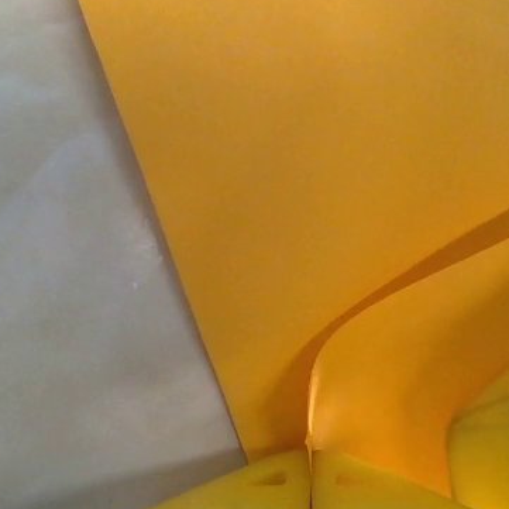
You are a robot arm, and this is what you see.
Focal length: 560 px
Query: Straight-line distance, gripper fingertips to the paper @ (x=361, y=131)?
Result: Approximately 2.4 in.
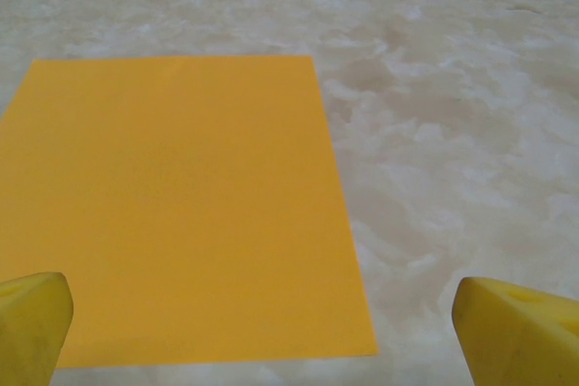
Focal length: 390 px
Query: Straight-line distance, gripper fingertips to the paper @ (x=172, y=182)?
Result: Approximately 4.6 in.
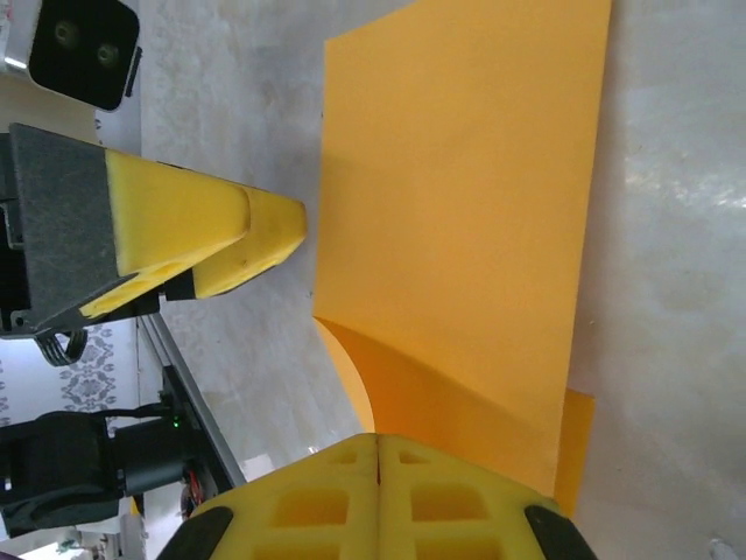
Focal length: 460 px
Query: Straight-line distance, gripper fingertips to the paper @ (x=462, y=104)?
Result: Approximately 3.8 in.
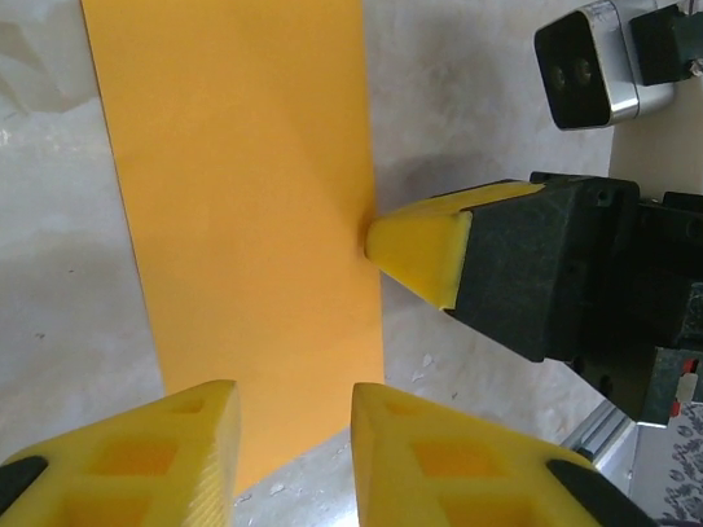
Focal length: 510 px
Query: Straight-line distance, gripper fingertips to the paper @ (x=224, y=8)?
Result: Approximately 4.4 in.
